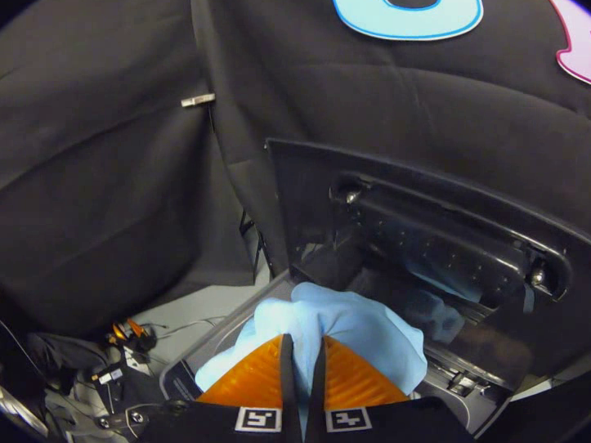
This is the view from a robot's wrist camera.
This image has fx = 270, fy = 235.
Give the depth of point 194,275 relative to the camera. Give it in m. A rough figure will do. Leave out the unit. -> 1.08
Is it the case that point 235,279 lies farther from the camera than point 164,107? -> Yes
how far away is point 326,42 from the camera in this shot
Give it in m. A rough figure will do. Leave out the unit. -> 0.43
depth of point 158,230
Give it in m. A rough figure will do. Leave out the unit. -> 0.86
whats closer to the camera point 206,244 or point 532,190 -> point 532,190
